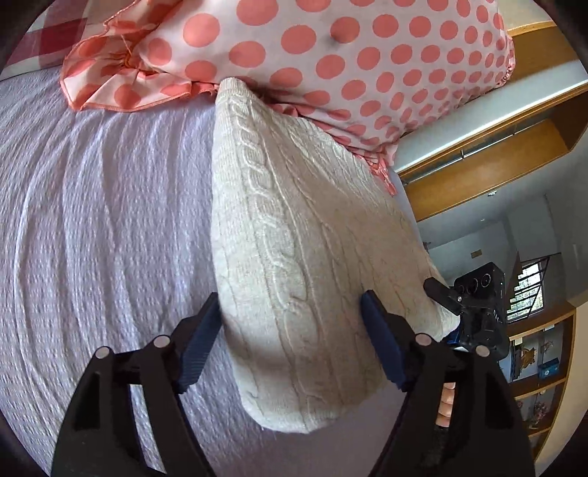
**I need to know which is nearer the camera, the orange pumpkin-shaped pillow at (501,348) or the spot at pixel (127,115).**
Not in this picture

